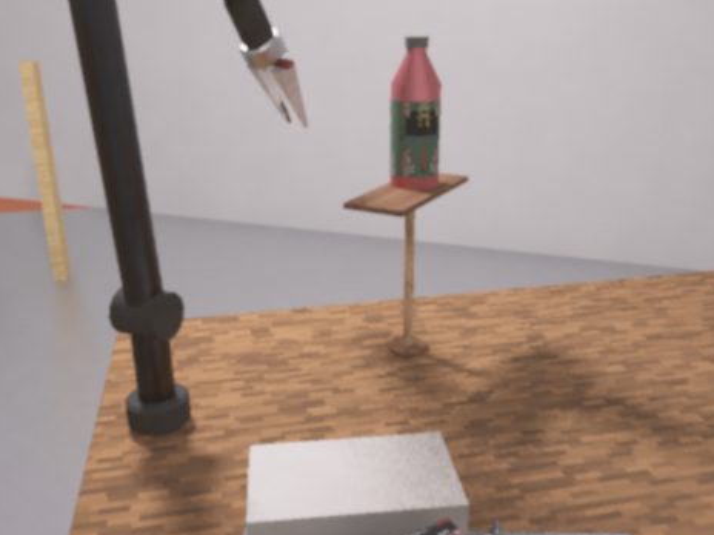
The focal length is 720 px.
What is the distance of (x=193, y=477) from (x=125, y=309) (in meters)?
0.191

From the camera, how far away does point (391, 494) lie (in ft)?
2.001

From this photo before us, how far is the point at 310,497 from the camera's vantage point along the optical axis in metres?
0.607

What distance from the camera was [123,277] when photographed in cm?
75.6

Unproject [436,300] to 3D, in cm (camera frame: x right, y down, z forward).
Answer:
(13.0, 5.5, 117.3)

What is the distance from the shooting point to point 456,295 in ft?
3.906

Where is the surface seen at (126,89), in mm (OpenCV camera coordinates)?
(-220, -170, 688)

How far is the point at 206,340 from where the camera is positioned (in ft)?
3.410

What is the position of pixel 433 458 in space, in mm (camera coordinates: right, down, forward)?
(70, 176, 657)

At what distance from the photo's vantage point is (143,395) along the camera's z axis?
80.6 cm

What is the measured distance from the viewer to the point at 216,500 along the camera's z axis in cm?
70.2

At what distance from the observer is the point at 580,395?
0.883m

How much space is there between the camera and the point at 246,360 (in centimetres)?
97.9
